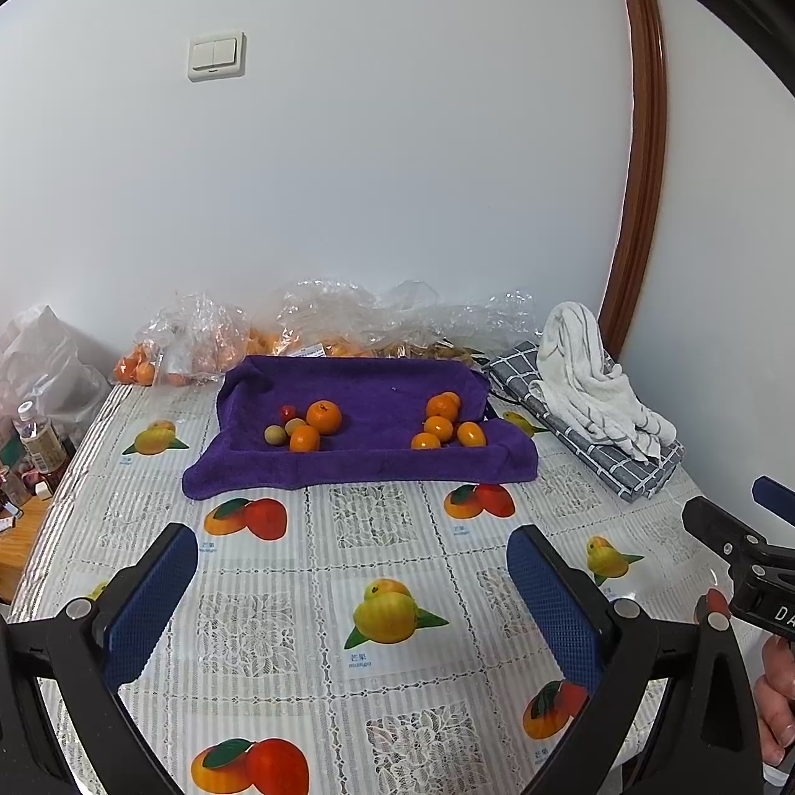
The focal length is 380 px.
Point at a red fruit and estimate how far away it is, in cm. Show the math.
Position in the image: (264, 516)
Edge pixels: (242, 519), (287, 519)
Apparent span = 287 - 242 = 45 px
Actual span: about 4.5 cm
Distance from the camera = focal length * actual span / apparent span = 380 * 4.5 / 45 = 38.0 cm
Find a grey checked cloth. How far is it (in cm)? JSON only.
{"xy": [629, 477], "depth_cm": 38.5}
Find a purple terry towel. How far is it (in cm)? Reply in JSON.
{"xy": [381, 396], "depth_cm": 54.1}
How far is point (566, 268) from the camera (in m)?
0.634
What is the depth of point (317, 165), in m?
0.494
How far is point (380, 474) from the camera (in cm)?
40.5
